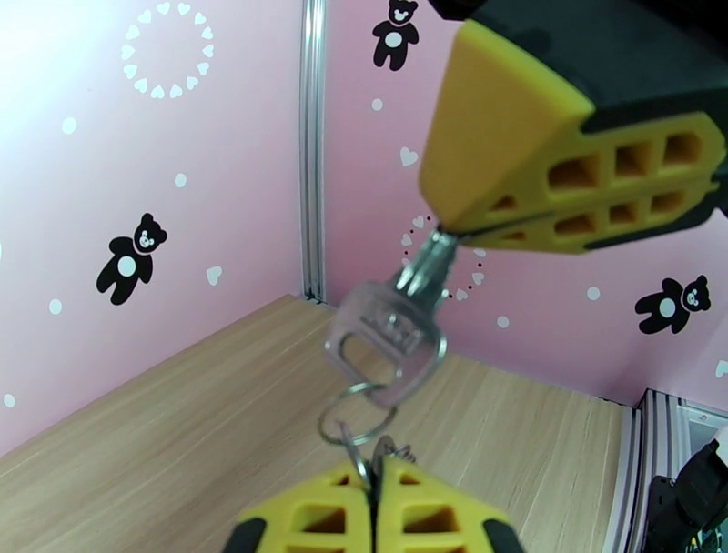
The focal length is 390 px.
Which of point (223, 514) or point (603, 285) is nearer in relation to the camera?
point (223, 514)

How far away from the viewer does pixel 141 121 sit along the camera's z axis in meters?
0.454

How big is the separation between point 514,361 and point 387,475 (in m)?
0.635

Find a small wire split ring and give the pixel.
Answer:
(358, 413)

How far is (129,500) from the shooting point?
12.35 inches

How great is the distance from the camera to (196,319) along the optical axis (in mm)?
630

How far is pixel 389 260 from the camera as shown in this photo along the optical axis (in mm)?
746

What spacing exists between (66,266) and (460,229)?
0.562 m

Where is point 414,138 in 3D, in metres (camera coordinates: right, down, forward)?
(0.074, -0.255, 0.633)

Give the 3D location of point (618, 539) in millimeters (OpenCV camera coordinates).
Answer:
(275, 286, 273)

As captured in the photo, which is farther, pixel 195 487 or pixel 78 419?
pixel 78 419

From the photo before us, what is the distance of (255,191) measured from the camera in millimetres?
686

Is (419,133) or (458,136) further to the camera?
(419,133)

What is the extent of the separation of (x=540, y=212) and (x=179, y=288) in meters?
0.639

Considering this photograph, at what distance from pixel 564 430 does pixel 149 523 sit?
1.757ft

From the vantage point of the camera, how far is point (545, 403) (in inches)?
19.67

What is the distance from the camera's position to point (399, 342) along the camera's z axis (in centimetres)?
7.4

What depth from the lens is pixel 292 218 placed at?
78.8cm
